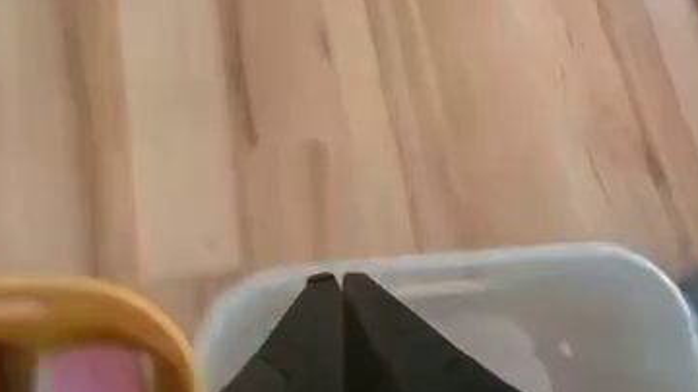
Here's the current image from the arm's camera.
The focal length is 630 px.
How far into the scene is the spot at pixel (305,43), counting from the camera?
27.8 cm
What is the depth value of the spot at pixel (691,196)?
28.7 cm
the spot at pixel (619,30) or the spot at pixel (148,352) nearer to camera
the spot at pixel (148,352)
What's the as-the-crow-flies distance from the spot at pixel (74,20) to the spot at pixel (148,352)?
16.2 cm
